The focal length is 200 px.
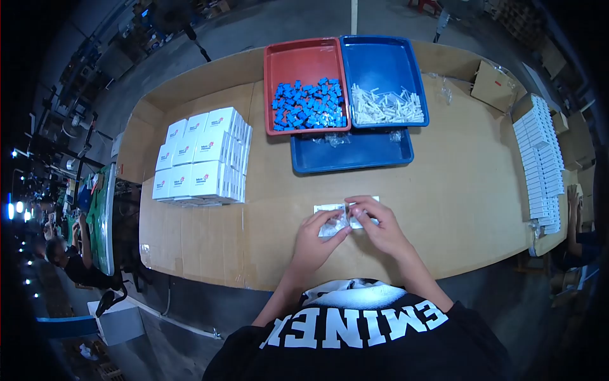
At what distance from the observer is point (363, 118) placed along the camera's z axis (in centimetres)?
50.4

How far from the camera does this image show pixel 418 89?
0.46 metres

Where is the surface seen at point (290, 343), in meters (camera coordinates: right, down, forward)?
(-0.029, 0.221, 0.230)

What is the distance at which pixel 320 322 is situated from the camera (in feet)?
0.89

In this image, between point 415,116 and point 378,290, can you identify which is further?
point 415,116

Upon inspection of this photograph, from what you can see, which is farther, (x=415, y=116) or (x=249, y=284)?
(x=249, y=284)

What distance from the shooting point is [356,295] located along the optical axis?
31.8 cm

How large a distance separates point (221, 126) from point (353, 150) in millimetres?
383

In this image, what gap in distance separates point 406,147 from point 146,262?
3.592ft

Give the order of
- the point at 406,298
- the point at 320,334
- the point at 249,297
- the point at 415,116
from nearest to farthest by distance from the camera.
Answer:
the point at 320,334 < the point at 406,298 < the point at 415,116 < the point at 249,297

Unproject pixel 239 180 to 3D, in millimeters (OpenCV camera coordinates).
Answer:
(-211, -47, 562)

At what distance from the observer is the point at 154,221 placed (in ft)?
2.03

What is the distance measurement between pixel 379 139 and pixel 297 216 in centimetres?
34.5

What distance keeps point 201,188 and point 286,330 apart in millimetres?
370

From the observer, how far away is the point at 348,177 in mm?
555

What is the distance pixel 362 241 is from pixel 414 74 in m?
0.54

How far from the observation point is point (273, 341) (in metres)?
0.24

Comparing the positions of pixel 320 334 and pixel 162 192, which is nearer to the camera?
pixel 320 334

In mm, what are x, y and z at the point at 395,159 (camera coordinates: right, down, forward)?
(250, -106, 528)

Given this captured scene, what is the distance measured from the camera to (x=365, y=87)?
50.5 cm

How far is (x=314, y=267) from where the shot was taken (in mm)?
391

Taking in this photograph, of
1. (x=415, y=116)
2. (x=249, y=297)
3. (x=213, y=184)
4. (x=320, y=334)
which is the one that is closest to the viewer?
(x=320, y=334)

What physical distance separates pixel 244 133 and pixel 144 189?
589mm
